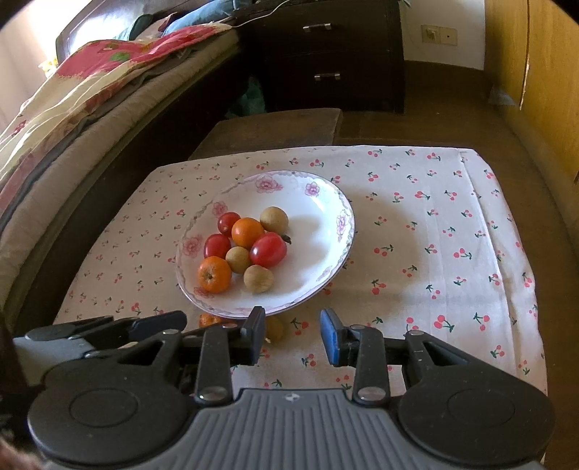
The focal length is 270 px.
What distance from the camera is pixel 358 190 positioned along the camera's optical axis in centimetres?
31.0

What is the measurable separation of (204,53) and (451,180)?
0.732 meters

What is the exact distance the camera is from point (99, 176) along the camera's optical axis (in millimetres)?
394

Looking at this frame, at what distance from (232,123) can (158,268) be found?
14.44 inches

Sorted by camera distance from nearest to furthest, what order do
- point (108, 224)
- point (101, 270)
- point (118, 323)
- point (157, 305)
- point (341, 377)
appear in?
point (118, 323) < point (341, 377) < point (157, 305) < point (101, 270) < point (108, 224)

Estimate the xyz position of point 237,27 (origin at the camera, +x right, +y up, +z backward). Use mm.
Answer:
(-194, 757, -665)

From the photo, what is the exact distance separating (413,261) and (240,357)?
0.655ft

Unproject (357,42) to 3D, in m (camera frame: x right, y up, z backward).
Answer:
(0.209, 0.689, -0.677)

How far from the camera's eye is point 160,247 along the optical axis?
0.329 metres

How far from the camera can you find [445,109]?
856 millimetres

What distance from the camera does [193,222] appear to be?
0.968 feet

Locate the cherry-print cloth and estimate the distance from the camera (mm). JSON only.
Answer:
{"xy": [434, 235], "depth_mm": 248}

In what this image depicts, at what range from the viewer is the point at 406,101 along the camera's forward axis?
3.001 feet

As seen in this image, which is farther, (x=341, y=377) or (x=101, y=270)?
(x=101, y=270)

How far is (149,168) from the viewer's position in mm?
498

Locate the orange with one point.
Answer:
[209,320]

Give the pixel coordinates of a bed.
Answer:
(72, 109)

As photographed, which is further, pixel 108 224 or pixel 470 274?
pixel 108 224

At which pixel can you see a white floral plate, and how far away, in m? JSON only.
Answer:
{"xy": [318, 203], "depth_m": 0.289}

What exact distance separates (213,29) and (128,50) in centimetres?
28.6

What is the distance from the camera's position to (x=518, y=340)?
0.533ft

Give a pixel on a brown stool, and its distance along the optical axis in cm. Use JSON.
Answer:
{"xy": [275, 130], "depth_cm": 45.7}

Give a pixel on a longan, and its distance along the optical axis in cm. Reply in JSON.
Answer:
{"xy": [274, 328], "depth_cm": 21.4}
